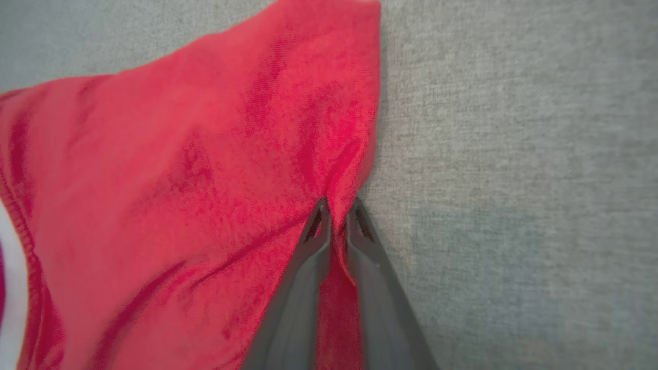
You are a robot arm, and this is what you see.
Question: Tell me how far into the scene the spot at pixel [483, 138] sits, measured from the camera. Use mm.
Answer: Somewhere near 83 mm.

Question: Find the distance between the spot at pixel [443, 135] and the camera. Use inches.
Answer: Roughly 3.4 in from the viewpoint.

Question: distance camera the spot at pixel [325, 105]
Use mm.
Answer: 92 mm or so.

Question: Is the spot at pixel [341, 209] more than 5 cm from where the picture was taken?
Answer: Yes.

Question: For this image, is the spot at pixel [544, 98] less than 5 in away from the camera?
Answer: Yes.

